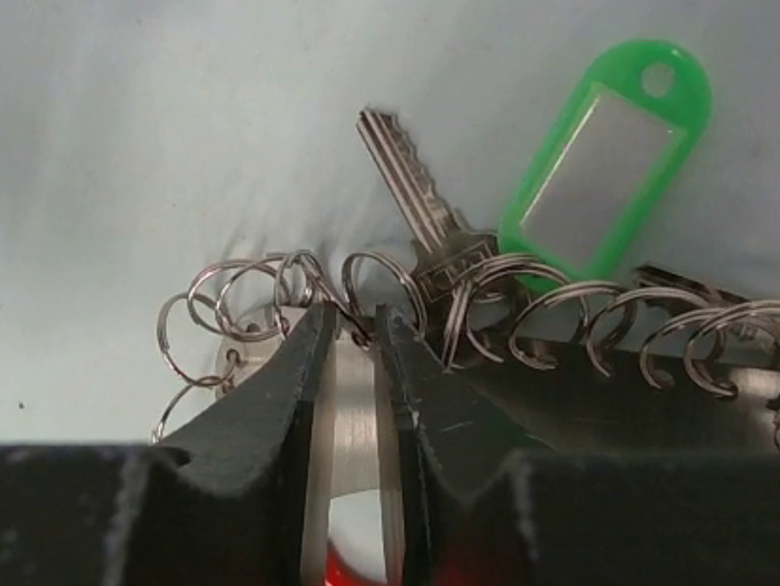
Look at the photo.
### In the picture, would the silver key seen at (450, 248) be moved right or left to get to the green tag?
right

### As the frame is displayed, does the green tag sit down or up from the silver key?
up

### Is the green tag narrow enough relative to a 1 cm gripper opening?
no

